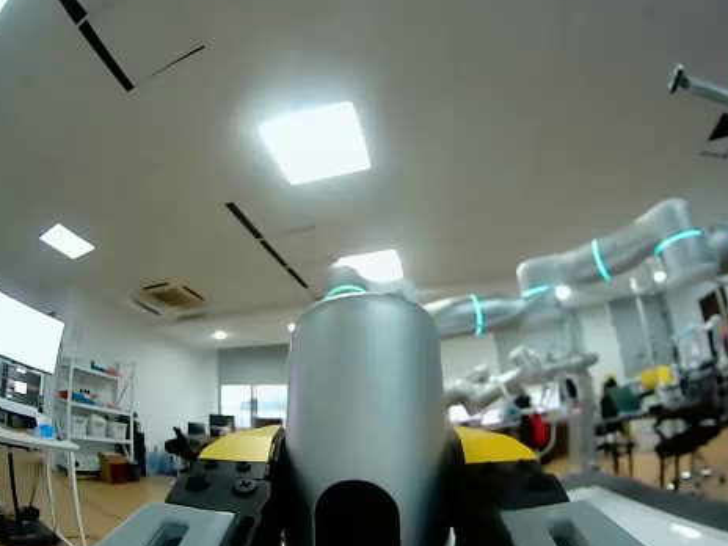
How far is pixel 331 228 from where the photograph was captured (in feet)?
9.602

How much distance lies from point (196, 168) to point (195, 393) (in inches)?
176.29

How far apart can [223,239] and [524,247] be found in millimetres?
3109

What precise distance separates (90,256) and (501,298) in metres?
4.001

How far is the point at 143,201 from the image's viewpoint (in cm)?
226.3

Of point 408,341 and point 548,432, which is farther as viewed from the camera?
point 548,432

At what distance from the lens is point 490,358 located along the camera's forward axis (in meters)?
4.612

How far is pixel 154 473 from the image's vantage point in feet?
12.111

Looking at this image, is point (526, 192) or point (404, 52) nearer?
point (404, 52)

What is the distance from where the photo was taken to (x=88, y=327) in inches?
135.52

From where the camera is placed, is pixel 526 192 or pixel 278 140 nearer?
pixel 278 140

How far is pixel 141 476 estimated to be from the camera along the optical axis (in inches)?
131.18

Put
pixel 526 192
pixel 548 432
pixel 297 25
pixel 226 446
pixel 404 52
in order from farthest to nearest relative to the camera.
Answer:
pixel 548 432
pixel 526 192
pixel 404 52
pixel 297 25
pixel 226 446

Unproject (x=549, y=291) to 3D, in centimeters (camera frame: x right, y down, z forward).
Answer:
(45.0, 4.0, 71.8)

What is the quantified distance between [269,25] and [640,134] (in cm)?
268.4

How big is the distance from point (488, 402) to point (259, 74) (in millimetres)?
2127

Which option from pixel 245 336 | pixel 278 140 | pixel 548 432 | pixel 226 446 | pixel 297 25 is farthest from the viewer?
pixel 245 336

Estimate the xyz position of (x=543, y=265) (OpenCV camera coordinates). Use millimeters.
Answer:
(440, -21, 733)

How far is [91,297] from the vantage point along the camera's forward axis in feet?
11.769

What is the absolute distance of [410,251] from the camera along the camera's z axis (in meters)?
3.390

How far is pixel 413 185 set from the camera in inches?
97.92

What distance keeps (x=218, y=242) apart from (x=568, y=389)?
10.494ft

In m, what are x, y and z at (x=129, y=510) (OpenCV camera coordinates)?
(-2.179, 2.122, 1.859)
